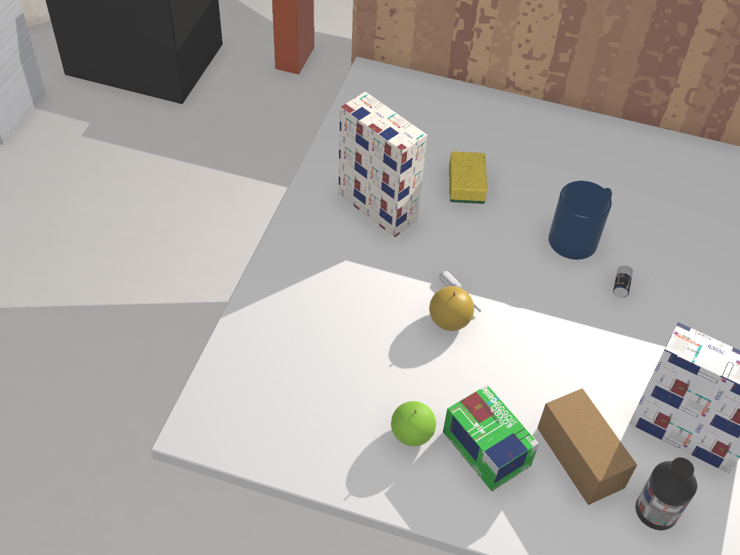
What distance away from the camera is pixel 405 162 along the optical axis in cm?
156.2

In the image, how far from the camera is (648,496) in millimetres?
1336

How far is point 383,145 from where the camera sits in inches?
61.53

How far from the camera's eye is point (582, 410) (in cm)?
140.4

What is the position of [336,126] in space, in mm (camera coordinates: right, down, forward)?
(-64, -289, 1866)

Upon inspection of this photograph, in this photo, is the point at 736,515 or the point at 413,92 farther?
the point at 413,92

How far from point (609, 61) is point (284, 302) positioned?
0.773 meters

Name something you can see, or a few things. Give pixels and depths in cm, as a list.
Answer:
- mug (577,229): 162.1 cm
- box (490,437): 137.4 cm

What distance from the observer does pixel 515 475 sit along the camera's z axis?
1.409m

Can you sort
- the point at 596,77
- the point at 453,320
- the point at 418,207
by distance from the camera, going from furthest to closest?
the point at 596,77 → the point at 418,207 → the point at 453,320

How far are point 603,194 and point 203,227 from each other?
57.58 inches

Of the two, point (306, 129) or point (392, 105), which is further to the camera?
point (306, 129)

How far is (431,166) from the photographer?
5.933 ft

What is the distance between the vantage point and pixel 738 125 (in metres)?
1.841

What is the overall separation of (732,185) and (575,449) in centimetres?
71.5

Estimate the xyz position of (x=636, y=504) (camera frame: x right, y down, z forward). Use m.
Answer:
(0.380, 0.323, 1.388)

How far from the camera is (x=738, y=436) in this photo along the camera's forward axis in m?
1.363

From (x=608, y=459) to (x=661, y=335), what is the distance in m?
0.313
